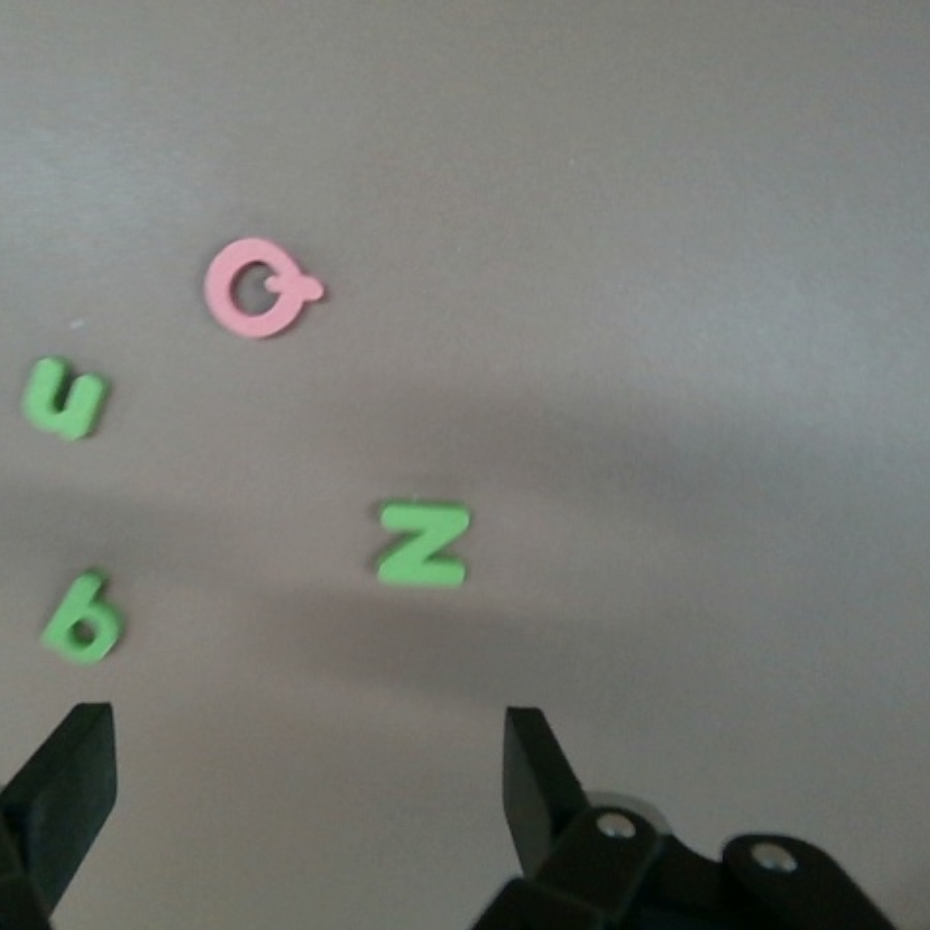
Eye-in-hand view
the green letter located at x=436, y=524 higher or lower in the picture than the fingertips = higher
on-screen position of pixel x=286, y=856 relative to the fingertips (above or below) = below
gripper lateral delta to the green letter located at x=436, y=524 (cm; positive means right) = 4
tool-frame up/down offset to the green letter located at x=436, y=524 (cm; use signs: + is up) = 3
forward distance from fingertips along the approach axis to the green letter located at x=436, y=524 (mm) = 115
